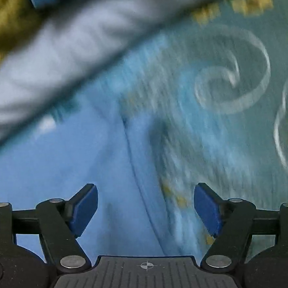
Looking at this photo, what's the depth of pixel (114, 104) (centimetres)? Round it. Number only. 25
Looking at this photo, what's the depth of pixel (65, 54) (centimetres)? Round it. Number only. 26
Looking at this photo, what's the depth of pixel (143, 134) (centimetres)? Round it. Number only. 22
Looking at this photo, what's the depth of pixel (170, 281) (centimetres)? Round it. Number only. 5
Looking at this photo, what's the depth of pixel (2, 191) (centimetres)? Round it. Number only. 31
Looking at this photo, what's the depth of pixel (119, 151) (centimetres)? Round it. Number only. 23
